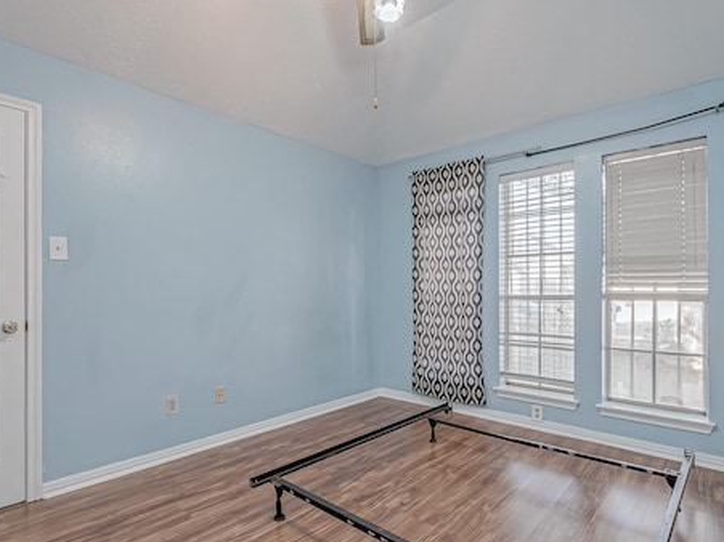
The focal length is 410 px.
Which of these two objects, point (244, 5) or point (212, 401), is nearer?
point (244, 5)

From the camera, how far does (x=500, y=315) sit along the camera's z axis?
3.89 m

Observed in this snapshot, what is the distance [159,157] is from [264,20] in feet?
3.97

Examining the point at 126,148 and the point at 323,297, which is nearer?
the point at 126,148

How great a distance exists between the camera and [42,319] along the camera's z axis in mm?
2492

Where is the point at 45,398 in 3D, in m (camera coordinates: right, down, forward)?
(-1.91, 0.77, 2.47)

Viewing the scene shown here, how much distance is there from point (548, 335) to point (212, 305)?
9.45 feet

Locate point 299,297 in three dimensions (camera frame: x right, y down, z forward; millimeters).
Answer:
(-603, 265, 3996)

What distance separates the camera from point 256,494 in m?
2.44

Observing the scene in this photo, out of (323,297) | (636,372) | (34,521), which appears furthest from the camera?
(323,297)

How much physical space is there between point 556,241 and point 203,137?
3.07 metres

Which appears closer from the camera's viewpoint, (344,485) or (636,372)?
(344,485)

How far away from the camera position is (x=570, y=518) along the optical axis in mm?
2160

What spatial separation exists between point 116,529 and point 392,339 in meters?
3.09

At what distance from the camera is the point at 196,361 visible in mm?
3192

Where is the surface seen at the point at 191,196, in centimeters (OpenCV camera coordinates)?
(-132, -57, 324)

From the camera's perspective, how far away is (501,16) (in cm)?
279

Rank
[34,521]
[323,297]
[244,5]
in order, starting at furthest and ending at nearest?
[323,297] > [244,5] > [34,521]

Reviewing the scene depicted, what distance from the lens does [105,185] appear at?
2.79 meters

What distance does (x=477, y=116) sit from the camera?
144 inches

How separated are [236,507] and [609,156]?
3.65 m

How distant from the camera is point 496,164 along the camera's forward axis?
3.93 metres

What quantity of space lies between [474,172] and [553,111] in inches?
32.5
